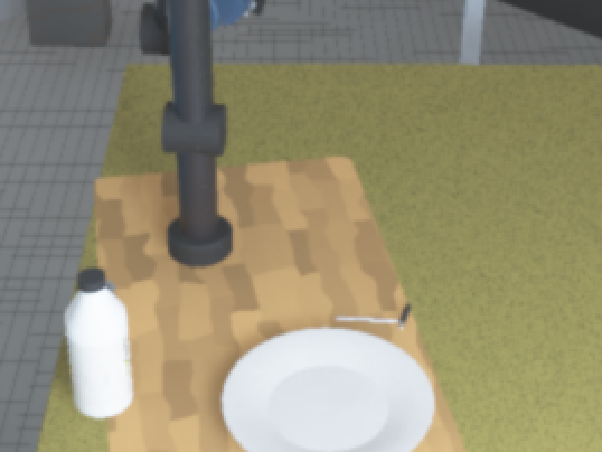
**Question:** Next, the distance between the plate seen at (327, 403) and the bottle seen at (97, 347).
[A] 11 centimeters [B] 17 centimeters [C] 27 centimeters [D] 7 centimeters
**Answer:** C

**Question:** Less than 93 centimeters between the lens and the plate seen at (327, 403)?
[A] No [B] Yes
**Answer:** A

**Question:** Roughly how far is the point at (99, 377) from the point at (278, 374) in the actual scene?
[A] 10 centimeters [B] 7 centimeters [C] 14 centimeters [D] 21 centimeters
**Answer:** D

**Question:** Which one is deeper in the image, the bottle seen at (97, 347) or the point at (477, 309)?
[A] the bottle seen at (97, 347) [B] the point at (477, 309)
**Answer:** B

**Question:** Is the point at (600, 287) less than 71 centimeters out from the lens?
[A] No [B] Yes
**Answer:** A

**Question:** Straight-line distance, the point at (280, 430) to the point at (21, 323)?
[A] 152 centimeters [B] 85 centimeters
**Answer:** A

